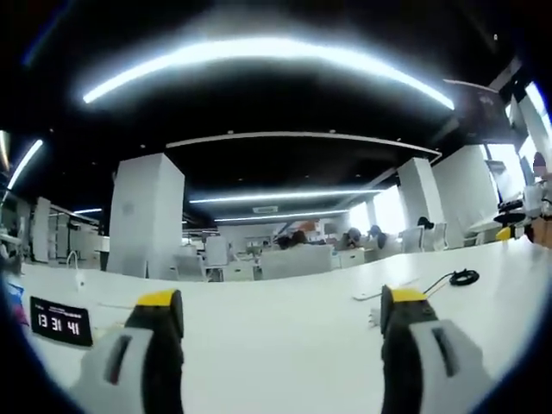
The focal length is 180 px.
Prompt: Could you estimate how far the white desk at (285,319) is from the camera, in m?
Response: Approx. 0.368 m.

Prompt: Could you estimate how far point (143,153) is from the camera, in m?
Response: Approx. 2.563 m.

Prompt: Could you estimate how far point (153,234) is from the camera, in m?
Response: Approx. 2.235 m.

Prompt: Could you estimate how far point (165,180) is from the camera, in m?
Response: Approx. 2.723 m.

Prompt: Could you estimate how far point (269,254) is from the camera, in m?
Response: Approx. 1.168 m.

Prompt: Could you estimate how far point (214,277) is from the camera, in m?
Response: Approx. 2.555 m.

